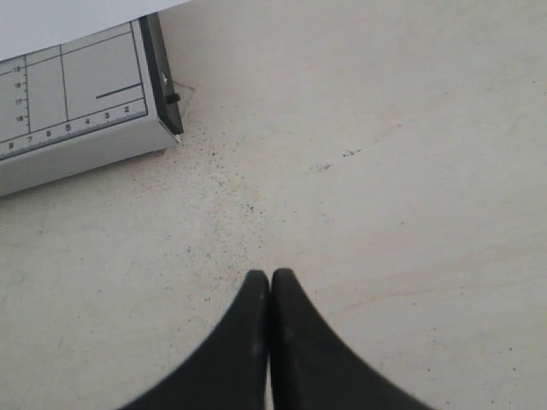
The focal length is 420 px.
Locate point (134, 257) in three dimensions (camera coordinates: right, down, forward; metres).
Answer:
(-0.071, 0.037, 0.219)

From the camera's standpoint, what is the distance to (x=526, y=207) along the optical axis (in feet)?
0.639

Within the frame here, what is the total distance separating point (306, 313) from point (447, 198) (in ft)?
0.446

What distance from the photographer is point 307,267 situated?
0.203 m

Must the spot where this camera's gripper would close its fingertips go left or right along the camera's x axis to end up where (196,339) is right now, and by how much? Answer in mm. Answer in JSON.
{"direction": "left", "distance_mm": 36}

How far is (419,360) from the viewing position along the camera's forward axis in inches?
7.24

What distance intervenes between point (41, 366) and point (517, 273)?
22.9 centimetres

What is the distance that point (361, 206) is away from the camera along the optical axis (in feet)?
0.681

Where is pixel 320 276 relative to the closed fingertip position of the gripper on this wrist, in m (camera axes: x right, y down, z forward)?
(0.024, 0.011, 0.081)

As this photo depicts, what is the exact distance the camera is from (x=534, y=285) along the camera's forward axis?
18.5 cm

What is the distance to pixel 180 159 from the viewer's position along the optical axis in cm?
23.2

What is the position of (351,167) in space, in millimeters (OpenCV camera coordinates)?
(40, -10, 214)

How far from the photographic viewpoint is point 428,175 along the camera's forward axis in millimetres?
207

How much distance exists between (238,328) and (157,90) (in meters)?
0.149

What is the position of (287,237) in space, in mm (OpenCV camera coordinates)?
(8, 25, 209)

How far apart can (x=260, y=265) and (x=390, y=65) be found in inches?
4.99

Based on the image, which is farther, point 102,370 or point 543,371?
point 102,370

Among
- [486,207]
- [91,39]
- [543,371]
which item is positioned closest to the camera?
[543,371]

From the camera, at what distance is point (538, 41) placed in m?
0.218

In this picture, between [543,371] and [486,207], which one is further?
[486,207]

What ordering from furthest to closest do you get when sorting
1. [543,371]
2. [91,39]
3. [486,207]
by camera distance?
[91,39]
[486,207]
[543,371]

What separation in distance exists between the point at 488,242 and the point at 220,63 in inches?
6.67

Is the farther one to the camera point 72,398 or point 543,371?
point 72,398

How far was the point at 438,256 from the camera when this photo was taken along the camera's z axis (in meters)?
0.195

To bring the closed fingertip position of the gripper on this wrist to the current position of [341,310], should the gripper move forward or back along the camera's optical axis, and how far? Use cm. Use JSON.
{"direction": "forward", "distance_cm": 7.5}

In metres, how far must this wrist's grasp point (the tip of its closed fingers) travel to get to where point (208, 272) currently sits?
0.096

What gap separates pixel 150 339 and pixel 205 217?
6.4 cm
